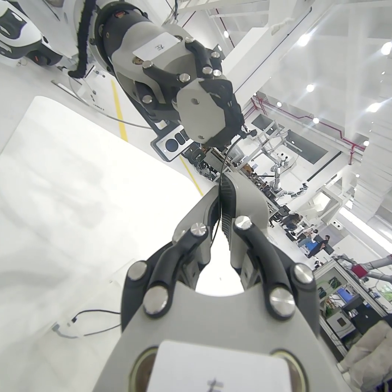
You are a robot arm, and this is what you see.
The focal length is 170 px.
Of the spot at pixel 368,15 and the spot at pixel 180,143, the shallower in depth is the spot at pixel 180,143.
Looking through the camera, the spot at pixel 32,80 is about one hundred eighty-two centimetres away.
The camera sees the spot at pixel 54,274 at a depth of twenty-three centimetres.
